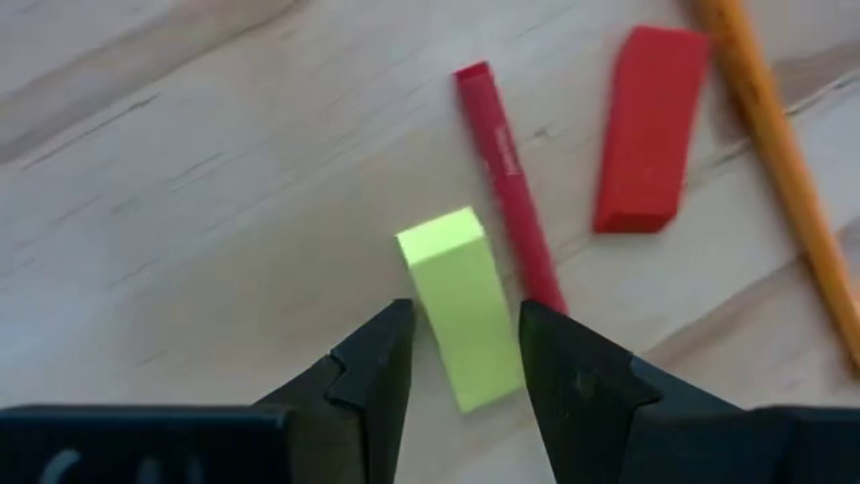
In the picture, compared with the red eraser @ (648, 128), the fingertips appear lower.
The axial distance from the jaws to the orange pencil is 2.3 cm.
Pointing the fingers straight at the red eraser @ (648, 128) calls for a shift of 4.3 cm right and 4.6 cm up.
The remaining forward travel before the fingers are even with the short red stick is 0.7 cm.
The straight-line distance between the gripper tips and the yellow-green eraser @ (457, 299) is 0.8 cm.
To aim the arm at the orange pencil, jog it 8.7 cm right and 3.7 cm up.
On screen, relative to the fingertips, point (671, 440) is lower.
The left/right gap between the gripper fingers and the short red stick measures 0.9 cm right.
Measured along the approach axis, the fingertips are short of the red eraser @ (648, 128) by 1.5 cm.
